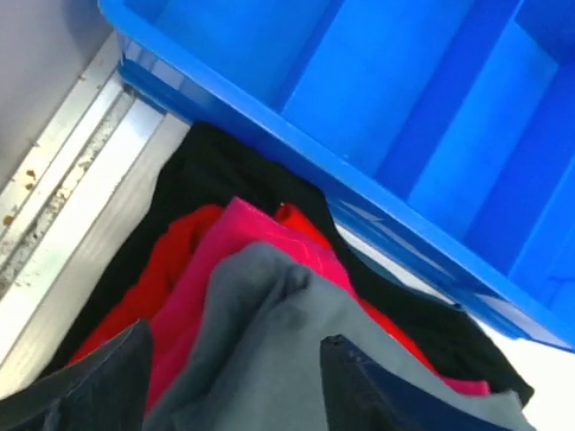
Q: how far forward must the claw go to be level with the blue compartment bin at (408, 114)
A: 0.20 meters
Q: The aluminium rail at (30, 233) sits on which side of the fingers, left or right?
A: left
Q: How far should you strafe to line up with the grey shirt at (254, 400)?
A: right: 0.01 meters
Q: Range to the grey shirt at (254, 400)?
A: 0.16 meters
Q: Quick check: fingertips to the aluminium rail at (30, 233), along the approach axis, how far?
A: 0.13 meters
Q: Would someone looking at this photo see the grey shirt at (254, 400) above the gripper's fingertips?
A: no
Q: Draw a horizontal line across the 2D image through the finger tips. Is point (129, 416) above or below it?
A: below
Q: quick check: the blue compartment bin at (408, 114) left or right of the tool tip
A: right
